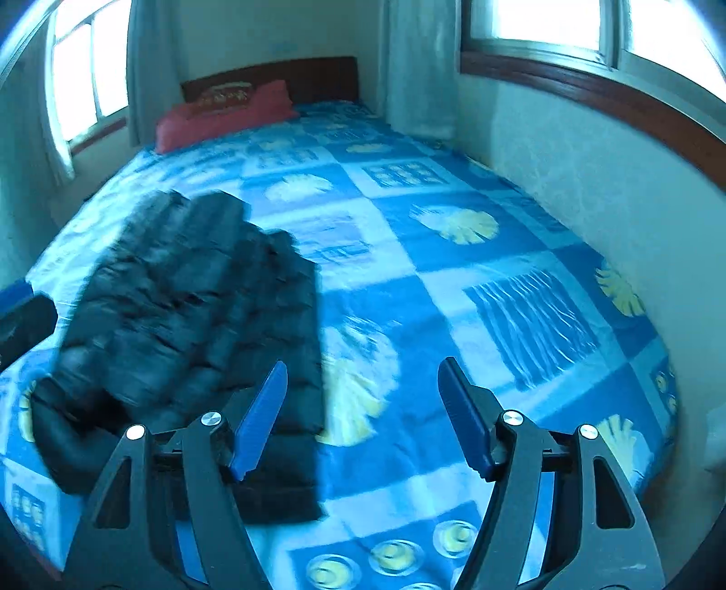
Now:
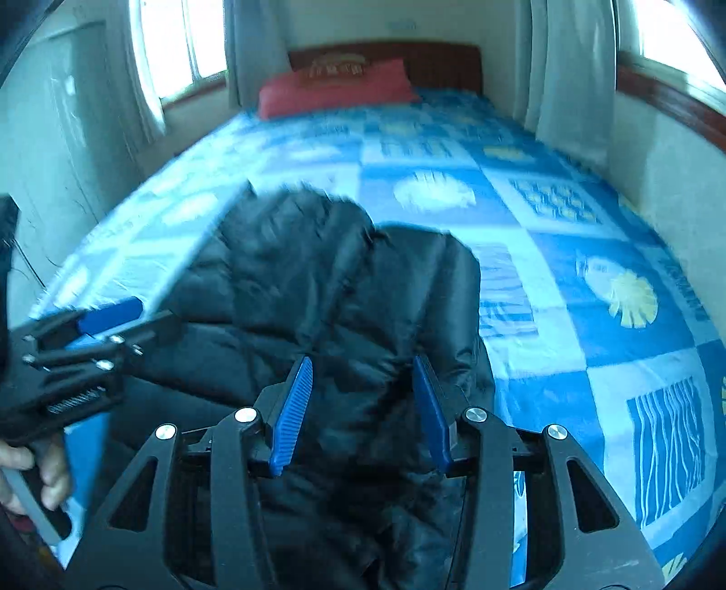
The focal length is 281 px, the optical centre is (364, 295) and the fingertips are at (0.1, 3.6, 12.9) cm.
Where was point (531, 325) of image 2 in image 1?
[367, 255]
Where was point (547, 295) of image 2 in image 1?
[379, 234]
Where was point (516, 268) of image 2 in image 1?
[356, 223]
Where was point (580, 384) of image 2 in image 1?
[412, 284]
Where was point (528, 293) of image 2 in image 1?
[364, 236]
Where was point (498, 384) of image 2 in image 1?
[338, 292]
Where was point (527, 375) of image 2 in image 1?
[365, 285]
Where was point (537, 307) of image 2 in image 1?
[371, 243]
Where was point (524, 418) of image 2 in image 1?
[365, 310]
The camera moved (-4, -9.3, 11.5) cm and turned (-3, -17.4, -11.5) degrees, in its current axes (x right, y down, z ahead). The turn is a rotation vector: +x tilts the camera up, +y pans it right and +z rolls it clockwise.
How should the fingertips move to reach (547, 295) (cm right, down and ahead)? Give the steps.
In image 1: (379, 234)
Lens distortion: large, but it mostly cancels out here
Without the rotation = (379, 234) rotated by (3, 17.4, 11.5) degrees = (484, 227)
Disparity in y = 227 − 295 = -68 px
Pixels from centre = 227 − 295 = -68 px
Depth = (focal length × move down − pixels from centre × move ahead) / disparity = (281 × (-9.3) − (-68) × 11.5) / (-68) = (-2613.3 − (-782)) / (-68) = -1831.3 / (-68) = 26.9 cm
Right of the camera ≈ 20.7 cm
Down from the camera ≈ 0.0 cm
Offset = (right, down, depth) − fingertips = (20.7, 0.0, 26.9) − (0.1, 3.6, 12.9) = (20.6, -3.6, 14.0) cm
Between the fingers? no
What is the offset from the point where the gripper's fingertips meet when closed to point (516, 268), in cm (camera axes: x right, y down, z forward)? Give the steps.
In image 1: (356, 223)
Lens distortion: large, but it mostly cancels out here
Without the rotation = (356, 223) rotated by (3, 17.4, 11.5) degrees = (461, 212)
Disparity in y = 212 − 268 = -56 px
Pixels from centre = 212 − 295 = -83 px
Depth = (focal length × move down − pixels from centre × move ahead) / disparity = (281 × (-9.3) − (-83) × 11.5) / (-56) = (-2613.3 − (-954.5)) / (-56) = -1658.8 / (-56) = 29.6 cm
Right of the camera ≈ 18.0 cm
Down from the camera ≈ -3.2 cm
Offset = (right, down, depth) − fingertips = (18.0, -3.2, 29.6) − (0.1, 3.6, 12.9) = (17.9, -6.8, 16.7) cm
Between the fingers? no
